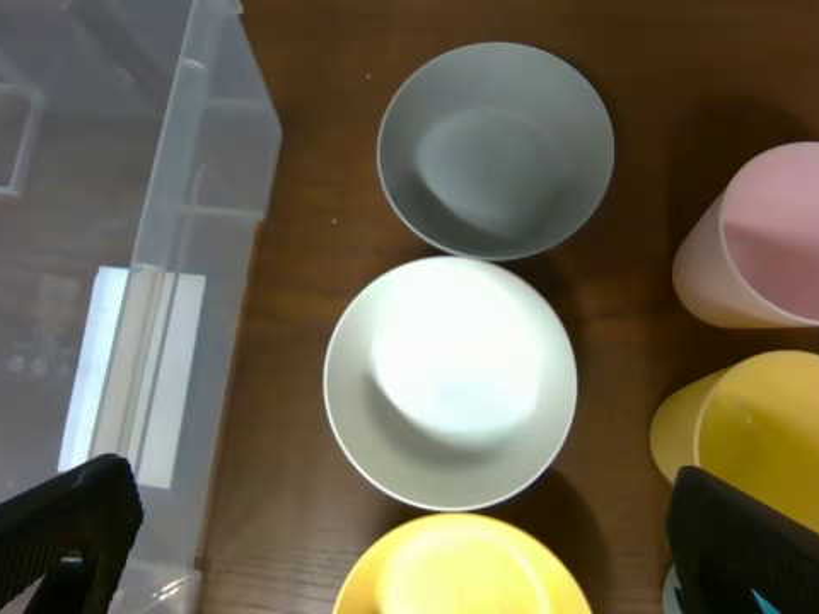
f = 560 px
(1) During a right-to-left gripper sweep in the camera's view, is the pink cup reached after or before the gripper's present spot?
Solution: before
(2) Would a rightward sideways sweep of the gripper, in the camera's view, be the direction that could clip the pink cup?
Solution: yes
